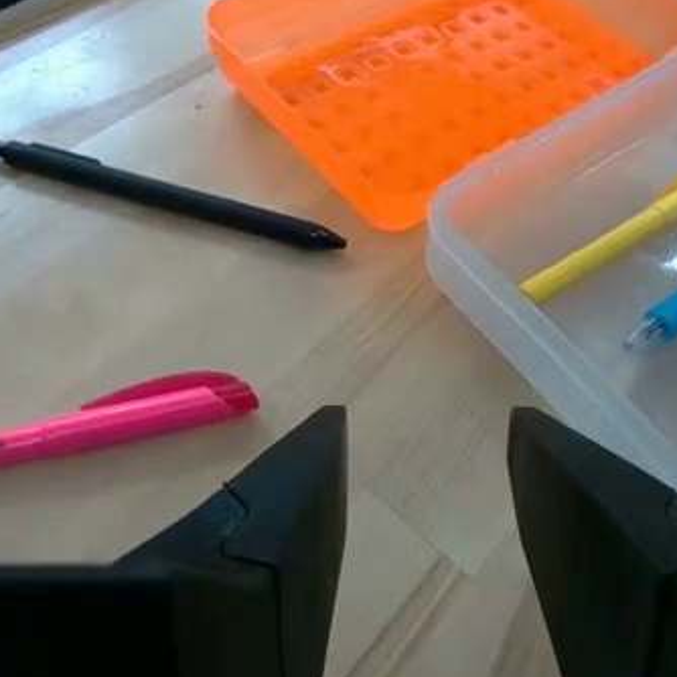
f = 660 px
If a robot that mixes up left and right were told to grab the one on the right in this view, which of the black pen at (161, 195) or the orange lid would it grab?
The black pen
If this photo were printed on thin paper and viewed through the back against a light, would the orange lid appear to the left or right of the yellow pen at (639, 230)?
Right
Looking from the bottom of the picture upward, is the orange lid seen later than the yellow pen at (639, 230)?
Yes
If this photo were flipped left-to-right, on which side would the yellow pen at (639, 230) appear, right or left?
Left
